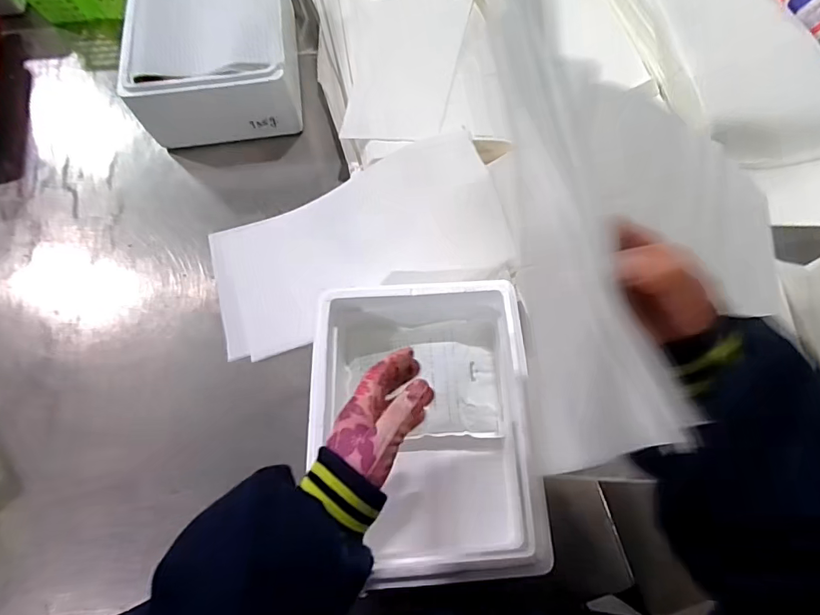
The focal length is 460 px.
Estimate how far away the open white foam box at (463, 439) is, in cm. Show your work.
Edge pixels: (429, 284), (429, 585)
Physical size ~ 33.5 cm
Apparent size = 585 - 284 = 301 px
Depth = focal length * physical size / apparent size = 460 * 33.5 / 301 = 51.2 cm
